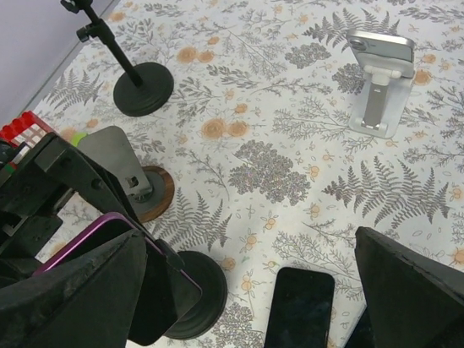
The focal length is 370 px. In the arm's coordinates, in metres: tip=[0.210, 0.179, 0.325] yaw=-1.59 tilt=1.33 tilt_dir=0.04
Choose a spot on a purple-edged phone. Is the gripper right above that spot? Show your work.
Purple-edged phone: at (170, 295)
Going straight down, the gripper lands at: (313, 321)
Gap right in the picture: about -0.108 m
Gap up in the picture: about 0.008 m
Picture right, in the arm's axes = (cos(yaw), sin(yaw)) = (cos(-1.59), sin(-1.59)) = (-0.019, -1.000)
Picture up, in the arm's axes = (-sin(yaw), cos(yaw)) = (1.000, -0.019)
Move = gap right * picture right + gap up * picture up = -0.108 * (-0.019, -1.000) + 0.008 * (1.000, -0.019) = (0.010, 0.108) m
New position = tip + move = (0.210, 0.179) + (0.010, 0.108) = (0.220, 0.287) m
Length of the move = sqrt(0.010^2 + 0.108^2) = 0.108 m
Lined up (within 0.02 m)? 0.108 >= 0.02, so no
